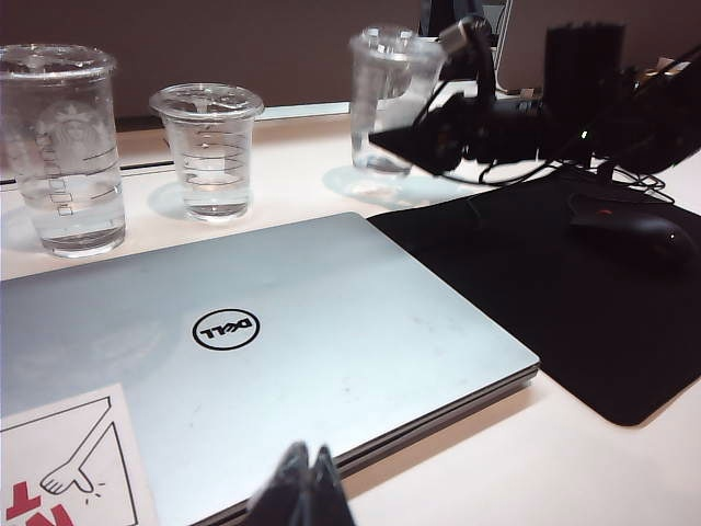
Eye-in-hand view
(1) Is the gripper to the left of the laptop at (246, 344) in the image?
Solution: No.
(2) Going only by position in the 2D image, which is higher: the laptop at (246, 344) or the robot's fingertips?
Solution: The laptop at (246, 344) is higher in the 2D image.
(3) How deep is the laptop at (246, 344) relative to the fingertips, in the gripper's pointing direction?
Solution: About 173 millimetres along the axis.
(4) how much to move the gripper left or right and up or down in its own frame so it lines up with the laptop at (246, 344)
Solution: Move the gripper 60 millimetres to the left and 108 millimetres down.
